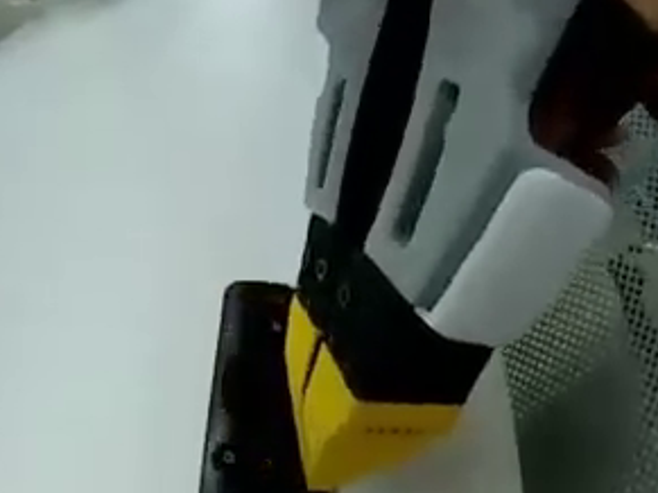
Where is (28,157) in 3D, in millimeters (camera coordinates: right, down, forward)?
(-167, -64, 236)

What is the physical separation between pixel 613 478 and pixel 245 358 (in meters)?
0.163

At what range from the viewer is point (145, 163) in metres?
0.236

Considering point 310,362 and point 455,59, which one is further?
point 310,362

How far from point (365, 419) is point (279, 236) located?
131 millimetres

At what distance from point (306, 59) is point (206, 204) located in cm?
20.2

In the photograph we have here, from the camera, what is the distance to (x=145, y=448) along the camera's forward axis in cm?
13.1

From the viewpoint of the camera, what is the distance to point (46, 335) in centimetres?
15.5

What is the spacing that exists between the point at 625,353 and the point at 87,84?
1.196 ft

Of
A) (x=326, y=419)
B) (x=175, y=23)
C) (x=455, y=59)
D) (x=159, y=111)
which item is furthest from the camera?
(x=175, y=23)

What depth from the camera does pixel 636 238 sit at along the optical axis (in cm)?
18.8

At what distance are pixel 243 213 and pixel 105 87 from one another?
0.177 metres

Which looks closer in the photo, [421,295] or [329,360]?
[421,295]

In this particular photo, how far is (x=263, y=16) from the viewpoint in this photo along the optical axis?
0.447m

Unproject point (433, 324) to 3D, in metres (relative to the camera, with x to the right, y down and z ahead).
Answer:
(0.015, 0.011, 0.069)

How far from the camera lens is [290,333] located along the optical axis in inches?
4.95

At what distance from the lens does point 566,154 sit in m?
0.062

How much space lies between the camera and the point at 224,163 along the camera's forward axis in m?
0.243

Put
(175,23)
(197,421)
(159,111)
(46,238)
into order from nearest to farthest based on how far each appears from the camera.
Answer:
1. (197,421)
2. (46,238)
3. (159,111)
4. (175,23)

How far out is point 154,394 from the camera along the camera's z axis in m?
0.146

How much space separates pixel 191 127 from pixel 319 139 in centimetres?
17.5

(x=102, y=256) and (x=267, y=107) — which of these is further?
(x=267, y=107)

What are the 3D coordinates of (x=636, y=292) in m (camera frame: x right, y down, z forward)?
(0.139, 0.009, 0.184)
